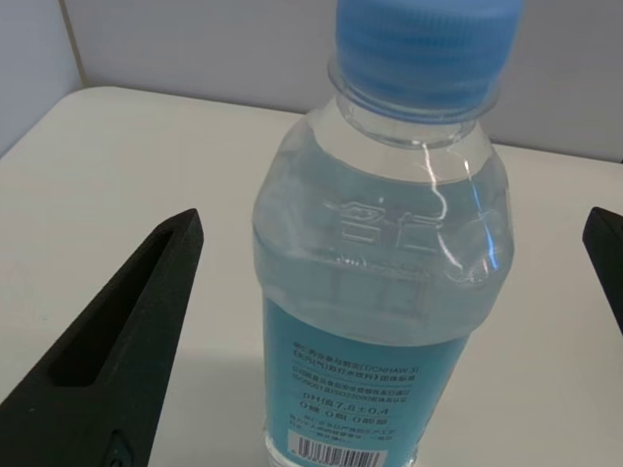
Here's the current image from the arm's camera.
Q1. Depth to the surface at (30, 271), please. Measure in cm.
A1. 26.4

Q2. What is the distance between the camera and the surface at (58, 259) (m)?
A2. 0.271

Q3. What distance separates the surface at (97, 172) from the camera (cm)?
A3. 32.5

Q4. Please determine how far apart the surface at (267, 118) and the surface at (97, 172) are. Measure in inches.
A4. 4.9

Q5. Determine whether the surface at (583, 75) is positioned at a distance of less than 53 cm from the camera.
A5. Yes

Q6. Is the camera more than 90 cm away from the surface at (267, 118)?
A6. No

